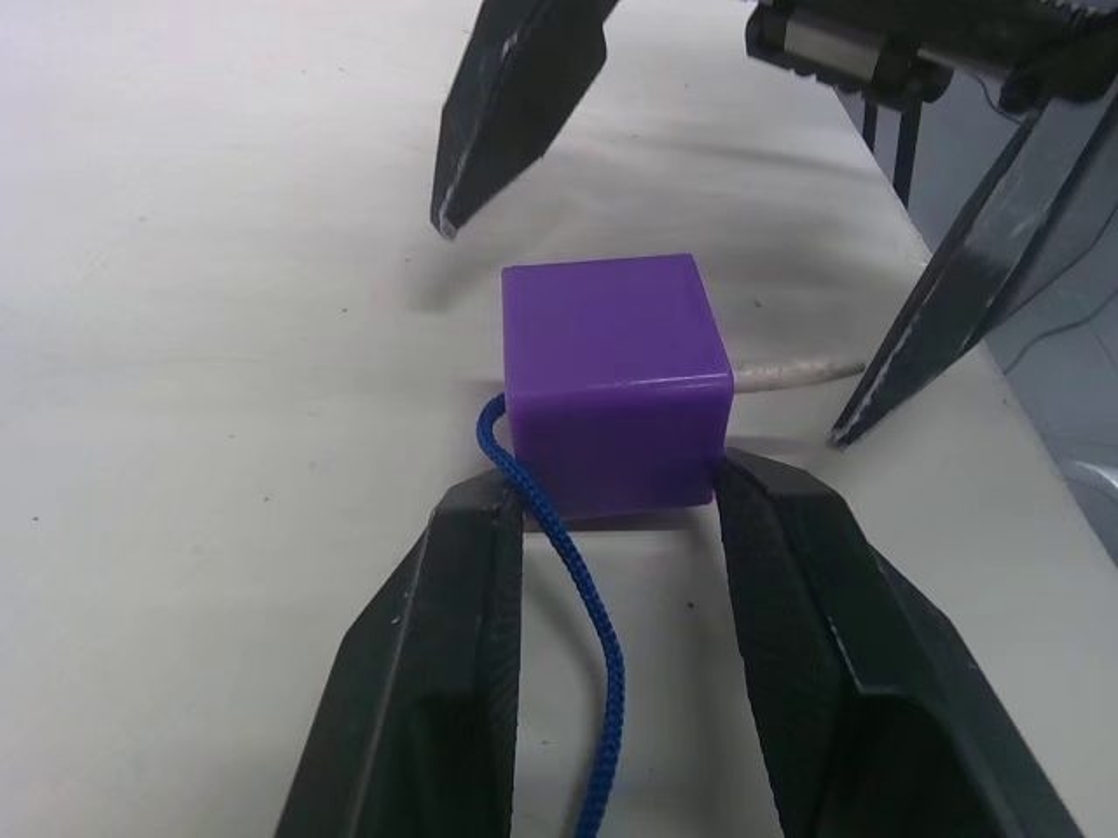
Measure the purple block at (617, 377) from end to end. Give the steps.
Actual size ~ 3.8 cm
Edge pixels: (609, 261), (628, 512)
Size in the image = sqrt((628 - 609)**2 + (512 - 261)**2) = 252 px
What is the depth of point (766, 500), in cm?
7.7
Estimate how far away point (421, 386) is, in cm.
12.7
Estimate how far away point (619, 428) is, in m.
0.09
